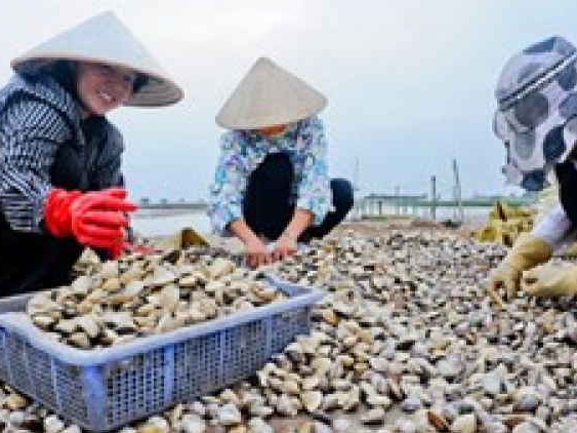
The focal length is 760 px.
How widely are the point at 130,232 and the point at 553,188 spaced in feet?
7.08

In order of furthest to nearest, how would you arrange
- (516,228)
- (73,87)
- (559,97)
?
(516,228) > (73,87) > (559,97)

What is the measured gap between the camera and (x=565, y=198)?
2.25m

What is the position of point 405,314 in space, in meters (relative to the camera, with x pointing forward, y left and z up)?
(2.44, -0.38, -0.32)

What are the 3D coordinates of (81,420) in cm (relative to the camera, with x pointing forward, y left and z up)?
(144, 39, -38)

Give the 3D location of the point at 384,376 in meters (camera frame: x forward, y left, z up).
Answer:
(1.69, -0.22, -0.36)

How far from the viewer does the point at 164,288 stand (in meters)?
1.66

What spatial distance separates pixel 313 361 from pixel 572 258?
2092 mm

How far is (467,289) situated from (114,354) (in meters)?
1.65

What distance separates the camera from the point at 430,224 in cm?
631

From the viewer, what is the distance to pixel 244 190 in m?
3.23

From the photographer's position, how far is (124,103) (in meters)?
2.42

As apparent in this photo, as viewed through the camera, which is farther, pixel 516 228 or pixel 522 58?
pixel 516 228

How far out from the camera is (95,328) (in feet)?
4.80

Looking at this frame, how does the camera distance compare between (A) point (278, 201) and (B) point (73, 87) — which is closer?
(B) point (73, 87)

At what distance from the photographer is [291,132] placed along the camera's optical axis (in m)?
3.18

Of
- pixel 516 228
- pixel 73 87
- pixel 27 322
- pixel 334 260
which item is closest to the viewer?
pixel 27 322

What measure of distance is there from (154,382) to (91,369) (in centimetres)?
14

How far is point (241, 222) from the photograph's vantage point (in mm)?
3025

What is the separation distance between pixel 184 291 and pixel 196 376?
0.71ft

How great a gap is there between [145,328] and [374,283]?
1.31 metres

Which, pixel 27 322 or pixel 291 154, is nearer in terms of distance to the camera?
pixel 27 322

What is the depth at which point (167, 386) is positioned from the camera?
149 centimetres
